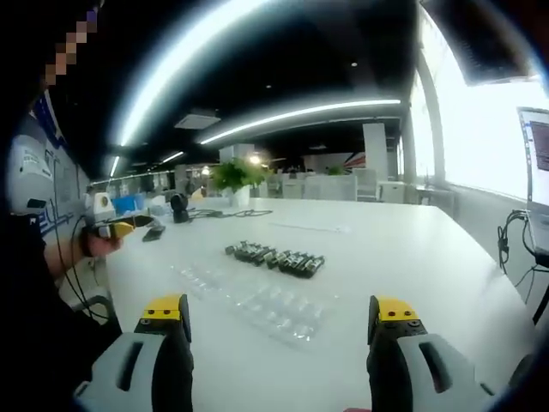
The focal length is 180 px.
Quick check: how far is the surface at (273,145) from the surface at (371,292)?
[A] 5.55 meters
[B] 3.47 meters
[A]
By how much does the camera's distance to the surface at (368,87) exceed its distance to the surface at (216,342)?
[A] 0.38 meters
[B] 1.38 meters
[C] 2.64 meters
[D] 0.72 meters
[C]
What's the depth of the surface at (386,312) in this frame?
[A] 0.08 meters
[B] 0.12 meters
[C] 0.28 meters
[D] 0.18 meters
[A]
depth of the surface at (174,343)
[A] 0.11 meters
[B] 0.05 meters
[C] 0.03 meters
[B]
